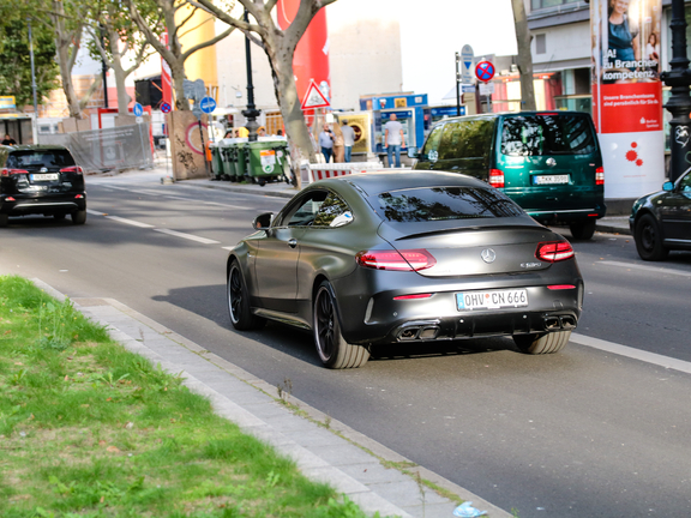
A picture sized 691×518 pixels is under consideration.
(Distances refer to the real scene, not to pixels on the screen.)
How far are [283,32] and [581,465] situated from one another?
27510 millimetres

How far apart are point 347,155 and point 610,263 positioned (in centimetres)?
2521

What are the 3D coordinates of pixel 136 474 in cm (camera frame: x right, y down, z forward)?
(-90, 93, 466)

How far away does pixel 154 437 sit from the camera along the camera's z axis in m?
5.35

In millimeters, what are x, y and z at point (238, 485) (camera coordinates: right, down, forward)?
(-442, 932, 4459)

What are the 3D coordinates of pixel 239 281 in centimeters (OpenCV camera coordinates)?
(-96, 20, 976)

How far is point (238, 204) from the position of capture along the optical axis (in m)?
27.8

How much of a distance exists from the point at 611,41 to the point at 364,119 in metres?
26.8

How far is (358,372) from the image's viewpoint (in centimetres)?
770

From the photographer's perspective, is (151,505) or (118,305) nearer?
(151,505)

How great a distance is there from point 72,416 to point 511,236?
3195mm

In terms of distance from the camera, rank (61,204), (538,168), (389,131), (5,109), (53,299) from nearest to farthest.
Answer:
(53,299), (538,168), (61,204), (389,131), (5,109)

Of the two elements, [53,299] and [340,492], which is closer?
[340,492]

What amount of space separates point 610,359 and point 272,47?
79.8 ft

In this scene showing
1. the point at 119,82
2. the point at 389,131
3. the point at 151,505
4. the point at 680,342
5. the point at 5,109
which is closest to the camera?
the point at 151,505

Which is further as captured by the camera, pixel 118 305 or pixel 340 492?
pixel 118 305

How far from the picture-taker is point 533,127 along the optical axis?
52.4 feet

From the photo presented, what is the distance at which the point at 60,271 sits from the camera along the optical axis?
48.3 feet

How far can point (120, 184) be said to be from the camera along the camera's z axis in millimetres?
41609

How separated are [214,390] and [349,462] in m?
1.72

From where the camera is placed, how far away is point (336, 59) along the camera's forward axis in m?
78.7

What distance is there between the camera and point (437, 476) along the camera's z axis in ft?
16.0

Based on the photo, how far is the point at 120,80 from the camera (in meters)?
56.0
